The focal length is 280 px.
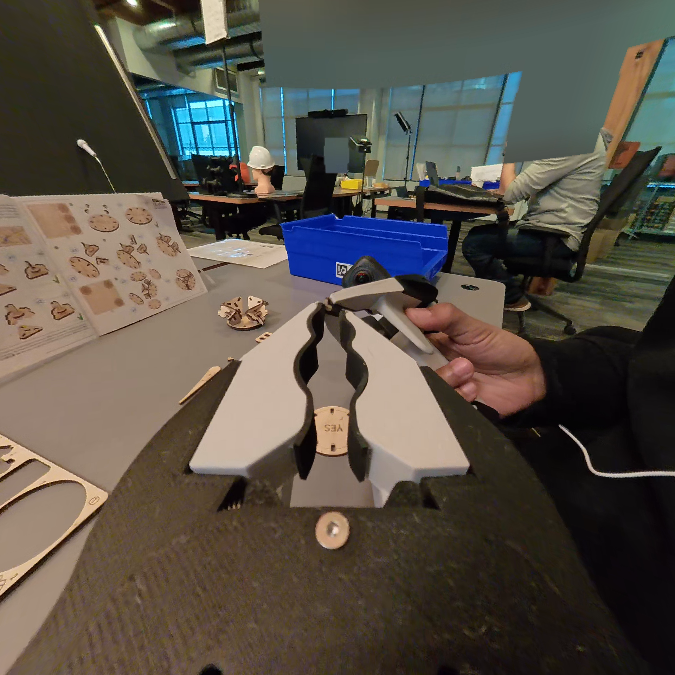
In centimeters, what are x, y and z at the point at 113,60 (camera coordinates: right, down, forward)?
(-34.7, -42.8, 43.8)

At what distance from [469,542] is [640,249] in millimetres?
5871

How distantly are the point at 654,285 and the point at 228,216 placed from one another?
4.06m

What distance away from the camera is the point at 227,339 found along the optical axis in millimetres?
370

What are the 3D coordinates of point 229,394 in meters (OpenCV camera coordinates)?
(-0.032, 0.017, 0.083)

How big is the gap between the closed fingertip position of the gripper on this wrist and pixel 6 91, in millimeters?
506

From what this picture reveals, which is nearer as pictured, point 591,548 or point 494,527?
point 494,527

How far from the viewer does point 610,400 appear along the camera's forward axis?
0.23m

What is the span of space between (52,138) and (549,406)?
629mm

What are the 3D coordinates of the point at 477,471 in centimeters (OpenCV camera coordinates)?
(3.1, 3.0, 6.4)

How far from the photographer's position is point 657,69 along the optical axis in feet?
12.44

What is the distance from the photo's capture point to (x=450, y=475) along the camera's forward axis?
6.3 centimetres

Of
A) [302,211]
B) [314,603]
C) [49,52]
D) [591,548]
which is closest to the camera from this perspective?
[314,603]

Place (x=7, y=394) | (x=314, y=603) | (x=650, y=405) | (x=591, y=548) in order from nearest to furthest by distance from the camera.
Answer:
(x=314, y=603)
(x=591, y=548)
(x=650, y=405)
(x=7, y=394)

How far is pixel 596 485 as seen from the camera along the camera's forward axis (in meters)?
0.18

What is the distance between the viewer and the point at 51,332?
12.61 inches

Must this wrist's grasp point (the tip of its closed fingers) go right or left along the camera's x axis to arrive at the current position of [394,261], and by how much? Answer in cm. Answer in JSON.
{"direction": "right", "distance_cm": 9.5}

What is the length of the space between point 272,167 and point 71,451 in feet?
9.95

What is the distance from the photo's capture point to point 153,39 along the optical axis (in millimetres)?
4821

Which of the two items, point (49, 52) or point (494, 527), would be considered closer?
point (494, 527)

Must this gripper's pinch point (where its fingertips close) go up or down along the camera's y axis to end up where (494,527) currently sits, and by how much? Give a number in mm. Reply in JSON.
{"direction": "down", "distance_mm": 51}

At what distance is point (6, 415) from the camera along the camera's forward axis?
24.7cm

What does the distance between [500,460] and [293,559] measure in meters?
0.05

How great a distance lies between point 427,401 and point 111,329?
43.8 cm

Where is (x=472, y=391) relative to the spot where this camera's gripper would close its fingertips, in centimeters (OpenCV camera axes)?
(9.9, 5.4, 5.6)

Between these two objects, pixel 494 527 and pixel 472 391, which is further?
pixel 472 391

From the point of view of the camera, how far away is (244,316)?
0.41m
